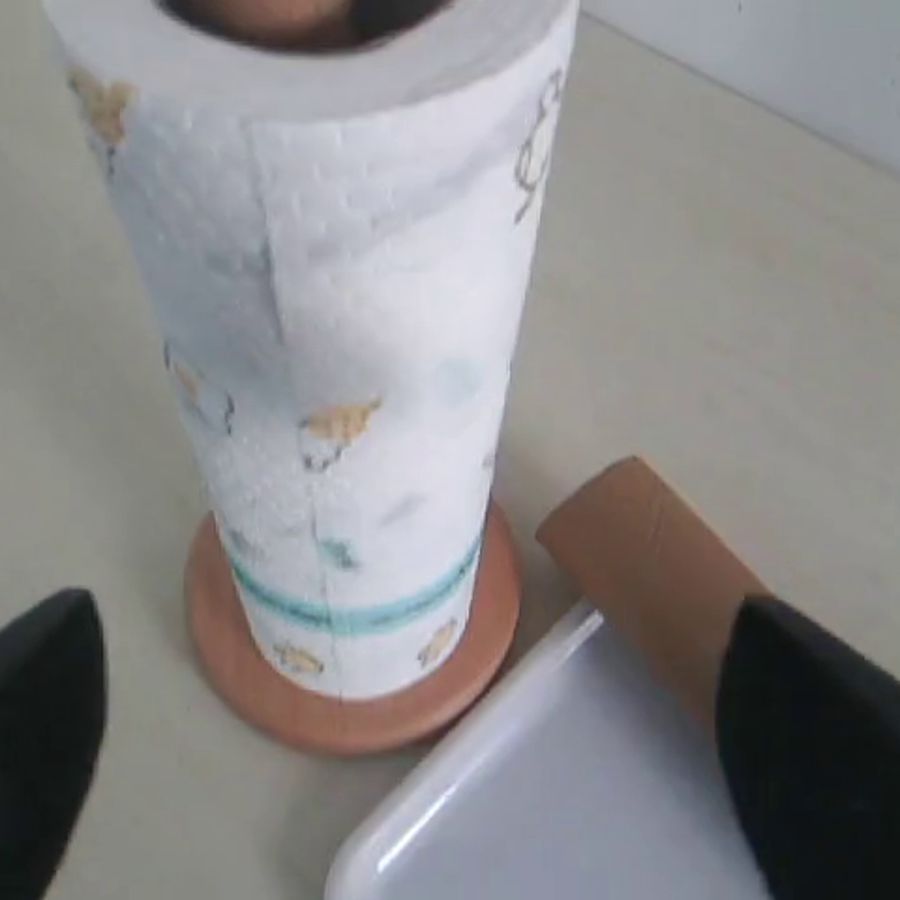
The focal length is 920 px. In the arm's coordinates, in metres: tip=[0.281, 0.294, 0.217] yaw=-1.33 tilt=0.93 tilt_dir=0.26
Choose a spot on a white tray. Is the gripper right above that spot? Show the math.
White tray: at (576, 788)
Where the gripper would land: (425, 876)
Gap right in the picture ≈ 0.053 m
Gap up in the picture ≈ 0.028 m
Picture right, in the arm's axes = (cos(yaw), sin(yaw)) = (cos(-1.33), sin(-1.33)) = (0.238, -0.971)
Picture up, in the arm's axes = (-sin(yaw), cos(yaw)) = (0.971, 0.238)
Move = gap right × picture right + gap up × picture up = 0.053 × (0.238, -0.971) + 0.028 × (0.971, 0.238) = (0.040, -0.045) m
Target = tip + move = (0.281, 0.294) + (0.040, -0.045) = (0.321, 0.249) m
Distance to move = √(0.040² + (-0.045)²) = 0.060 m
Lined up (within 0.02 m)? 0.060 ≥ 0.02, so no
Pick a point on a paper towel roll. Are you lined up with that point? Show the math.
Paper towel roll: at (327, 214)
Where the gripper would land: (425, 876)
Gap right in the picture ≈ -0.014 m
Gap up in the picture ≈ 0.054 m
Picture right, in the arm's axes = (cos(yaw), sin(yaw)) = (cos(-1.33), sin(-1.33)) = (0.238, -0.971)
Picture up, in the arm's axes = (-sin(yaw), cos(yaw)) = (0.971, 0.238)
Move = gap right × picture right + gap up × picture up = -0.014 × (0.238, -0.971) + 0.054 × (0.971, 0.238) = (0.049, 0.026) m
Target = tip + move = (0.281, 0.294) + (0.049, 0.026) = (0.330, 0.320) m
Distance to move = √(0.049² + 0.026²) = 0.055 m
Lined up (within 0.02 m)? 0.055 ≥ 0.02, so no
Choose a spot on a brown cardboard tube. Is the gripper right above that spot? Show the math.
Brown cardboard tube: at (636, 548)
Where the gripper would land: (425, 876)
Gap right in the picture ≈ 0.070 m
Gap up in the picture ≈ 0.093 m
Picture right, in the arm's axes = (cos(yaw), sin(yaw)) = (cos(-1.33), sin(-1.33)) = (0.238, -0.971)
Picture up, in the arm's axes = (-sin(yaw), cos(yaw)) = (0.971, 0.238)
Move = gap right × picture right + gap up × picture up = 0.070 × (0.238, -0.971) + 0.093 × (0.971, 0.238) = (0.107, -0.046) m
Target = tip + move = (0.281, 0.294) + (0.107, -0.046) = (0.388, 0.248) m
Distance to move = √(0.107² + (-0.046)²) = 0.116 m
Lined up (within 0.02 m)? 0.116 ≥ 0.02, so no
